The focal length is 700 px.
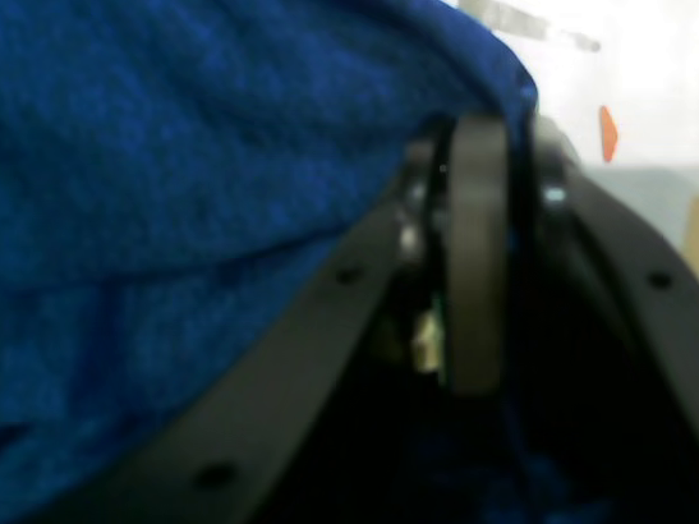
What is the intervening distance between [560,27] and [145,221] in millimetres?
67

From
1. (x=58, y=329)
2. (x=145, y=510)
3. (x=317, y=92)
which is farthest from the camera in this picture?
(x=58, y=329)

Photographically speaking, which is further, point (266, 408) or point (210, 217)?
point (210, 217)

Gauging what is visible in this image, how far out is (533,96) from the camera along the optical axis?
0.10m

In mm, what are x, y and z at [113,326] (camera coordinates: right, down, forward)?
(-35, 10, 120)

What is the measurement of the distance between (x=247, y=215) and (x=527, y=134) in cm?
4.3

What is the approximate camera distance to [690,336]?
2.65 inches

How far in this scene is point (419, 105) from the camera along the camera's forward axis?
98 mm

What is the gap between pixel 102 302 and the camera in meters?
0.12

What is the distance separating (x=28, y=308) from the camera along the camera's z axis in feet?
0.41

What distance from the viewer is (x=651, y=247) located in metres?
0.08

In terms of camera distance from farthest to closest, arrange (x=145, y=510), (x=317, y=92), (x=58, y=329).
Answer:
(x=58, y=329), (x=317, y=92), (x=145, y=510)

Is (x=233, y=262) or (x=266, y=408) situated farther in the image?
(x=233, y=262)

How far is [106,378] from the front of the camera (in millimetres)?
122

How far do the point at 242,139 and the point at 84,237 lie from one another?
29 millimetres

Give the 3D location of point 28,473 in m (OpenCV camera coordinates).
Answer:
(-0.051, 0.034, 0.131)

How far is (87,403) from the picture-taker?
0.409ft

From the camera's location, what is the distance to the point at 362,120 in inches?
3.97

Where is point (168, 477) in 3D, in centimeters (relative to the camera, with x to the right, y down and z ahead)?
(-1.4, 1.7, 6.3)

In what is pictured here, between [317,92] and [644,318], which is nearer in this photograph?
[644,318]

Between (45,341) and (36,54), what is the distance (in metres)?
0.04

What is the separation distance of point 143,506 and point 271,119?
60 millimetres

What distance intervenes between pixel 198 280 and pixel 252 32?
0.04m
